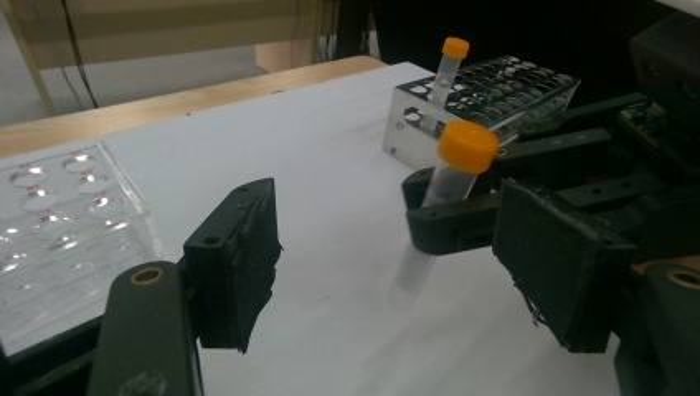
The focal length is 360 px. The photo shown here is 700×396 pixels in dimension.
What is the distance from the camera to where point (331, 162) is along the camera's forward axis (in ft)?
1.21

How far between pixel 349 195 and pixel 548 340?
7.52 inches

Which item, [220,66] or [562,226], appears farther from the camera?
[220,66]

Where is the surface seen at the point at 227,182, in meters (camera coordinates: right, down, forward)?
(-0.111, -0.014, 0.325)

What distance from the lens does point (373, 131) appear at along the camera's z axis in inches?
16.96

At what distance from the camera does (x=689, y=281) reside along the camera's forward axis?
0.208ft

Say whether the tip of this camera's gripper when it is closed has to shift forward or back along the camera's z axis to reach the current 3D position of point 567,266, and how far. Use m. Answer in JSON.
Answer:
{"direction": "back", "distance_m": 0.037}

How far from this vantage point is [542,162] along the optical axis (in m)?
0.16

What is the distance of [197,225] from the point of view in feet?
0.92

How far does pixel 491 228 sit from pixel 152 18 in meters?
1.57

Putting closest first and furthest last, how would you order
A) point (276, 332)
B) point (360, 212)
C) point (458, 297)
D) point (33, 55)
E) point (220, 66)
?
1. point (276, 332)
2. point (458, 297)
3. point (360, 212)
4. point (33, 55)
5. point (220, 66)

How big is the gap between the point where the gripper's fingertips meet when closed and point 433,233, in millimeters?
42

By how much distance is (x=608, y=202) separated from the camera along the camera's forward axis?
130mm

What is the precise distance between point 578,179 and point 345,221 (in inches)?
7.11

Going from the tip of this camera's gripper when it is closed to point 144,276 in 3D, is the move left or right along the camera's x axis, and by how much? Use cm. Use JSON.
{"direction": "left", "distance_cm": 5.0}

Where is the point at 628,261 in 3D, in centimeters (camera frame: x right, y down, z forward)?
(5.2, 1.2, 6.6)

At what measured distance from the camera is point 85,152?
220mm

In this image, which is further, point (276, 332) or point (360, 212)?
point (360, 212)

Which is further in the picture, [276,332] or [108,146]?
[108,146]

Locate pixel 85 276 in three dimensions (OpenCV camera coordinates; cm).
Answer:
(-14.1, 4.2, 18.9)

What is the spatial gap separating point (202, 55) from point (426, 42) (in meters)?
1.65

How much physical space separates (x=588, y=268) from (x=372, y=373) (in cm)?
16.9

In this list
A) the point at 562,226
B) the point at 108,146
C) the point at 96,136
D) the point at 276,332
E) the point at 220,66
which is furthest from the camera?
the point at 220,66

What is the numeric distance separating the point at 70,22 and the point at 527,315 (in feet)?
4.96

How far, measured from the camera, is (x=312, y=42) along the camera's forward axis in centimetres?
178.5

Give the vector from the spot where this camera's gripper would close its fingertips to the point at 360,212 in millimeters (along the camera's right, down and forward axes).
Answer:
(0, 10, 204)

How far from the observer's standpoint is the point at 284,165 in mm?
355
